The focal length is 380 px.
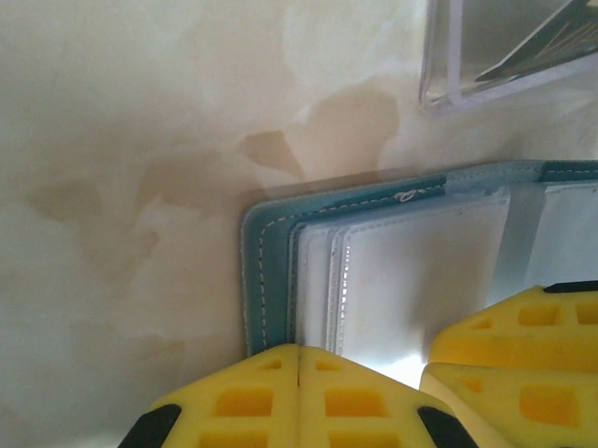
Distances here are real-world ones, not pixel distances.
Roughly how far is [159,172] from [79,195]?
0.044 ft

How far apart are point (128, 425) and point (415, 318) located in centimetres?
7.5

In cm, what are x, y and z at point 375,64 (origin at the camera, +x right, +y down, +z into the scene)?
(1.7, -3.4, 8.2)

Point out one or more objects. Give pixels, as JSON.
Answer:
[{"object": "credit card", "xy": [560, 43]}]

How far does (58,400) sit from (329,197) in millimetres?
67

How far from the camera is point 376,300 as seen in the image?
9.4cm

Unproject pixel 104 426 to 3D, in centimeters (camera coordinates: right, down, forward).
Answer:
(-4.1, 4.2, 7.9)

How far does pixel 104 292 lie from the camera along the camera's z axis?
0.227 feet

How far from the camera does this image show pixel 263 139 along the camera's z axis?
2.95 inches

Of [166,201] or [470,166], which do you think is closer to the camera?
[166,201]

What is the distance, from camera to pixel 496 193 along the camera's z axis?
0.339 feet

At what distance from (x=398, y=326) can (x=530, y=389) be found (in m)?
0.032

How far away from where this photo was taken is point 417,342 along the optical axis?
0.109 metres

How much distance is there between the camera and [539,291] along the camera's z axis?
0.362 ft

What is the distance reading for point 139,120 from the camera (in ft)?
0.204

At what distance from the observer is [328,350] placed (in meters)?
0.092

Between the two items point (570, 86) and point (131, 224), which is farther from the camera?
point (570, 86)

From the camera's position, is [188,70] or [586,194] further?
[586,194]
